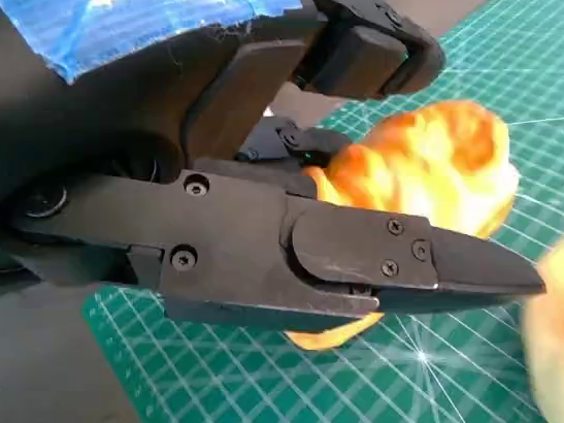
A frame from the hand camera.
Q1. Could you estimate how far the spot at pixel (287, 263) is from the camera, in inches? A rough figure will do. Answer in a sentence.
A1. The depth of the spot at pixel (287, 263) is 3 in.

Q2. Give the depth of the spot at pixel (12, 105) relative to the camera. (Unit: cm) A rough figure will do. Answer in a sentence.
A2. Measured from the camera, the spot at pixel (12, 105) is 5 cm away.

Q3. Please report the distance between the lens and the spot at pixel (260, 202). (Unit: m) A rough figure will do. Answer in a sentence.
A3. Relative to the camera, the spot at pixel (260, 202) sits at a depth of 0.07 m.

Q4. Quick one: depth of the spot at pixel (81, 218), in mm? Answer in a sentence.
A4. From where the picture was taken, the spot at pixel (81, 218) is about 62 mm away.

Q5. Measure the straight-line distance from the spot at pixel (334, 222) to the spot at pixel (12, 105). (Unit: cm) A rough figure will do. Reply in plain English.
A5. Straight-line distance, the spot at pixel (334, 222) to the spot at pixel (12, 105): 5 cm.

